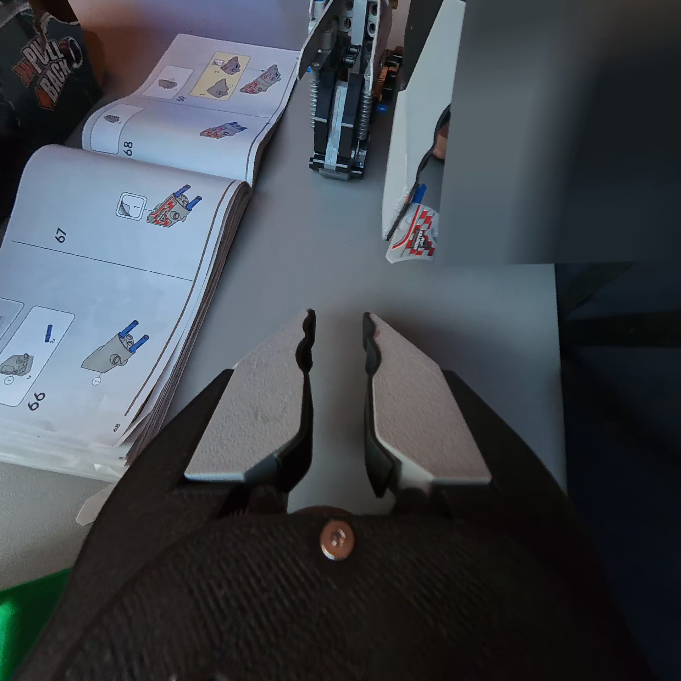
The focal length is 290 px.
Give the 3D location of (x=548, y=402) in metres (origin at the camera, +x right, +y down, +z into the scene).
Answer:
(0.121, 0.036, 0.166)

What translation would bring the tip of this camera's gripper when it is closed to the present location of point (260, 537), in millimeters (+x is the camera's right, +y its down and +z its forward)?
(-14, 49, -102)

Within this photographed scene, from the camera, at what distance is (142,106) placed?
226 mm

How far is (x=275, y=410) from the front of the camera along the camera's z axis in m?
0.08

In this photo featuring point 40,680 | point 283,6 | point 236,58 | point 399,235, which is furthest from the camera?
point 283,6

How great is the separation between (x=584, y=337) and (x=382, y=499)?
0.17 metres

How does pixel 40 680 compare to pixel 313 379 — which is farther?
pixel 313 379

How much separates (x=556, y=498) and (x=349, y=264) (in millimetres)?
164

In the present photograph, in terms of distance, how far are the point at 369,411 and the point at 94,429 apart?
0.467ft

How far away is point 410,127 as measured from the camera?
0.13 meters

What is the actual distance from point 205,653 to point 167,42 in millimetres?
439

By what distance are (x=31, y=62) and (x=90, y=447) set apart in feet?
0.84

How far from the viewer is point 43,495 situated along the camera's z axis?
0.14 meters

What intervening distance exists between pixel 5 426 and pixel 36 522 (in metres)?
0.05

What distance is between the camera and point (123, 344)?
15.9cm

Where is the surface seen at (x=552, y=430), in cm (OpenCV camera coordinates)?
(11.9, 5.1, 16.0)

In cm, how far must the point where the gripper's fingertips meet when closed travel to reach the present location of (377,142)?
17.9

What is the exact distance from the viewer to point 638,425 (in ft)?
0.52

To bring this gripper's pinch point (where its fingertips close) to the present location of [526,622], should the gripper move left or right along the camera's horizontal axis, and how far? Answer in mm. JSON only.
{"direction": "right", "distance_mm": 27}

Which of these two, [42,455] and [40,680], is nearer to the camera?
[40,680]

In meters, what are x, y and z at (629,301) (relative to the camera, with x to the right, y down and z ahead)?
(0.180, -0.024, 0.178)

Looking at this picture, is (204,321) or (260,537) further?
(204,321)

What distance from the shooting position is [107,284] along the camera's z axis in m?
0.17

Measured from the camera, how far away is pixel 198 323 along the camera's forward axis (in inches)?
6.69

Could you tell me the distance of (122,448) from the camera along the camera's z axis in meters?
0.13

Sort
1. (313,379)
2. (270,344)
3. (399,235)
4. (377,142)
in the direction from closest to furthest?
(270,344)
(399,235)
(313,379)
(377,142)

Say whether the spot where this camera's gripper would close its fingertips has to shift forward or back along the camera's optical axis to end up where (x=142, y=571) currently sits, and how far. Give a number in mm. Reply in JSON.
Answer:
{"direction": "back", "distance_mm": 106}
